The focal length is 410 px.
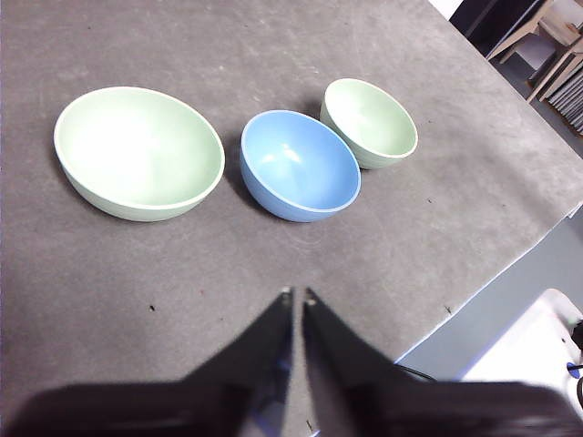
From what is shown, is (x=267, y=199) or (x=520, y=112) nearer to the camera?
(x=267, y=199)

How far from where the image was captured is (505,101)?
877 mm

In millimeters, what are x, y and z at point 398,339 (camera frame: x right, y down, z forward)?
(103, 123, 425)

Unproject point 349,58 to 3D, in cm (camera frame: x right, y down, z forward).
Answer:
(8.7, -27.4, 70.6)

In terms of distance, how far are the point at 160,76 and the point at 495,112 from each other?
0.649 m

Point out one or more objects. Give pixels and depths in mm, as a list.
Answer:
- blue bowl [301,164]: 488 mm

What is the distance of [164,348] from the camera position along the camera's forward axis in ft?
1.069

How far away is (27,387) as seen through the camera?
276 millimetres

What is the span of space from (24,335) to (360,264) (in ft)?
1.027

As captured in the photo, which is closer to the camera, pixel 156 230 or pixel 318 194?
pixel 156 230

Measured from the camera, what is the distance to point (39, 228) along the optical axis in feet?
1.105

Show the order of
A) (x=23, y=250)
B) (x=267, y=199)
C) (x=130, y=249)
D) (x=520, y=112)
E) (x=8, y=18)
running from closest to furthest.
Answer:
(x=23, y=250) → (x=130, y=249) → (x=267, y=199) → (x=8, y=18) → (x=520, y=112)

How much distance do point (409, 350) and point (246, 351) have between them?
37.1 centimetres

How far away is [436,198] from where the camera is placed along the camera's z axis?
1.936 feet

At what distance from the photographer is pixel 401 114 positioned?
0.568 meters

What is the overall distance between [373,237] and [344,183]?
82mm

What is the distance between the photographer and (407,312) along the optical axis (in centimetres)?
44.9

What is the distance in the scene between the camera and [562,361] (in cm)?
51.6
